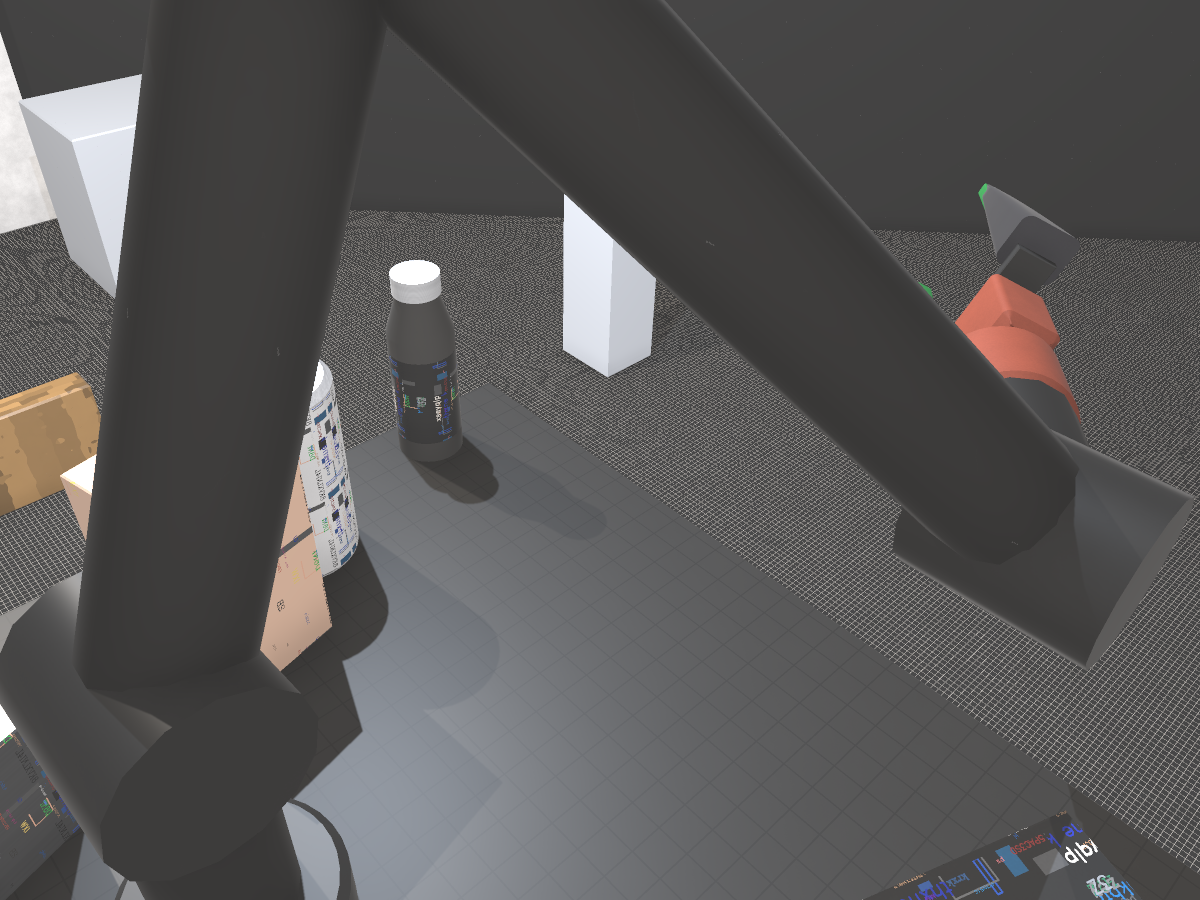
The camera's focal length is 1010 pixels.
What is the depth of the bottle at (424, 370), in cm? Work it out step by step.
Real size ≈ 13.3 cm
Opposite edges: (412, 260), (434, 460)
Size in the image = sqrt((434 - 412)^2 + (460 - 260)^2) = 201 px
Distance = focal length * real size / size in the image = 1010 * 13.3 / 201 = 66.8 cm
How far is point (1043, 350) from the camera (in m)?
0.44
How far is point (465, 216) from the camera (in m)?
3.00
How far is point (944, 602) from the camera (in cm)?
183.1
